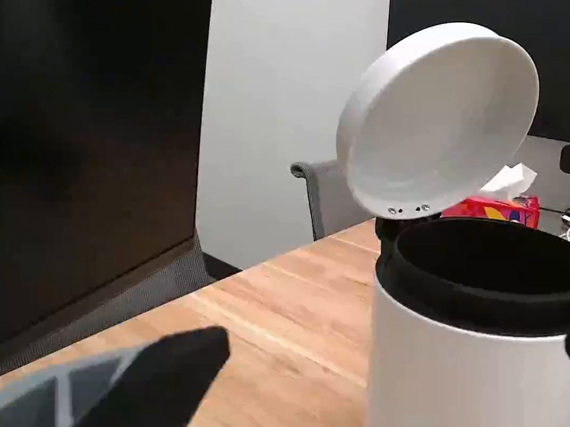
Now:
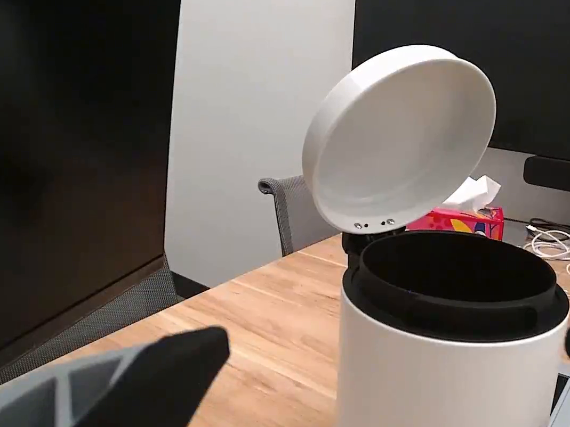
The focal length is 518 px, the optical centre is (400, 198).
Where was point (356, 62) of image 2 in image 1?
[393, 41]
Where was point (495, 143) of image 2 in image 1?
[534, 129]
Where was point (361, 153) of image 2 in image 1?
[396, 135]
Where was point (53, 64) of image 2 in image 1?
[80, 37]
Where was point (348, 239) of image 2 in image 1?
[381, 224]
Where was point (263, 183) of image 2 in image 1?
[295, 167]
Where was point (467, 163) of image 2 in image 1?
[506, 148]
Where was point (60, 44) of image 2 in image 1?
[88, 17]
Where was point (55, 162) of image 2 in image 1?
[82, 138]
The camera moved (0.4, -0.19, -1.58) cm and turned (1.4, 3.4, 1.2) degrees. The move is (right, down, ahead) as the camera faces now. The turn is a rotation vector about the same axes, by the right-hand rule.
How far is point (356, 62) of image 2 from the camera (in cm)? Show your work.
Match in image 1: (393, 41)
Lens distortion: small
With the camera's turn undone = (393, 41) rotated by (-1.4, -3.4, -1.2) degrees = (359, 55)
Disparity in y = 55 − 62 = -7 px, too small to triangulate
Depth ≈ 154.0 cm
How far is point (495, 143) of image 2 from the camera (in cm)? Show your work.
Match in image 1: (534, 129)
Lens distortion: small
With the camera's turn undone = (534, 129) rotated by (-1.4, -3.4, -1.2) degrees = (500, 140)
Disparity in x = 500 − 495 = 5 px, too small to triangulate
Depth ≈ 136.6 cm
